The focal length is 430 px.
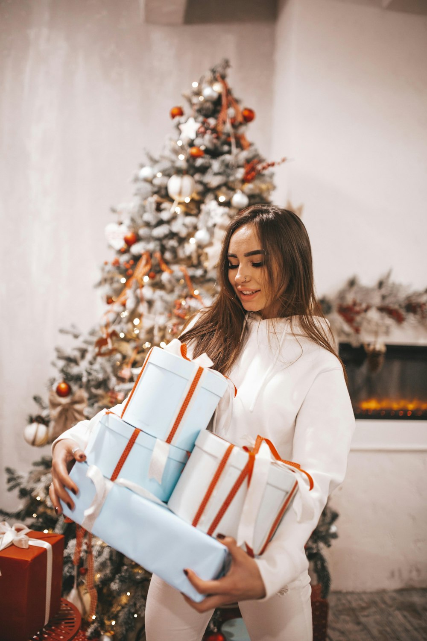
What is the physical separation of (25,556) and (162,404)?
0.75m

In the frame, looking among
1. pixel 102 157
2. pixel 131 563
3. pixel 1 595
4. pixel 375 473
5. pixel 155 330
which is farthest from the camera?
pixel 102 157

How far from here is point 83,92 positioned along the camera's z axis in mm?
3107

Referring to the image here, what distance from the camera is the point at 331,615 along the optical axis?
2.38 m

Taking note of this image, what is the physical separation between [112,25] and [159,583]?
3502 mm

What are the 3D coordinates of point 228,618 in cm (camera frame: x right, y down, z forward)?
(7, 132, 193)

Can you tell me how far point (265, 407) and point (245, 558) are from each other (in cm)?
40

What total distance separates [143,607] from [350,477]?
56.1 inches

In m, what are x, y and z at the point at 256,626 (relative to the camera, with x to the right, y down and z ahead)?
(0.11, 0.82, 1.16)

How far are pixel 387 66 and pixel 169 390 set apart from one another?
2.84 m

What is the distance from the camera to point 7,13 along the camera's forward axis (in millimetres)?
2996

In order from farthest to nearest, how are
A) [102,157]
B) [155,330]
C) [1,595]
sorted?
[102,157] → [155,330] → [1,595]

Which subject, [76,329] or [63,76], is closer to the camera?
[76,329]

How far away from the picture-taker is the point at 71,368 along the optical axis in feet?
7.38

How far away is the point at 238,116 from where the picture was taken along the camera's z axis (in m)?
2.28

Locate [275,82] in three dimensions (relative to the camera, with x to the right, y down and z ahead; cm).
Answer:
(47, -181, 329)

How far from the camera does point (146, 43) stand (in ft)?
10.4

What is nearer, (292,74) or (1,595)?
(1,595)

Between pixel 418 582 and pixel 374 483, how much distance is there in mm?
691

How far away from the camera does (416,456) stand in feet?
8.77

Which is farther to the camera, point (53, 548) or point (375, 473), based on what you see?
point (375, 473)

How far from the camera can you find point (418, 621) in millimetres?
2320

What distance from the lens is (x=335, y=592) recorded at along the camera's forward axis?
2.63 meters
